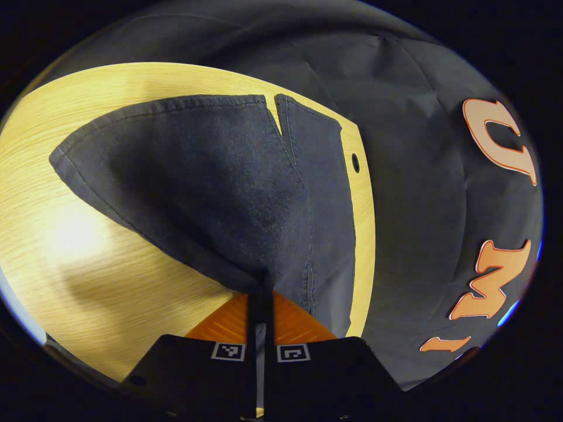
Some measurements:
Let me know the depth of pixel 168,143. Report lengths in centimetres.
Relative to the camera, pixel 168,143 sits at a depth of 12.5 centimeters.
Say the depth of pixel 411,251. Report lengths in centimetres.
The z-distance from the camera to pixel 411,251 is 56.7 centimeters.
Tell me if pixel 376,171 is beyond 130 centimeters from the camera. (Y/N)
N.
depth of pixel 353,187
Report lengths in centimetres.
The camera is separated from pixel 353,187 by 47.6 centimeters.
the depth at pixel 230,280 in centimetres?
Pixel 230,280 has a depth from the camera of 16.5 centimeters.
Depth to pixel 168,104, please. Report lengths in centimetres.
Along the camera's viewing axis, pixel 168,104 is 11.8 centimeters out.
In this picture, how far from the camera is pixel 179,159 in centimetres?
The range from the camera to pixel 179,159 is 13.4 centimeters.
How far are pixel 230,280 and pixel 179,159 from each other in centimetres?
distance from pixel 230,280 to pixel 179,159 is roughly 13.4 centimeters
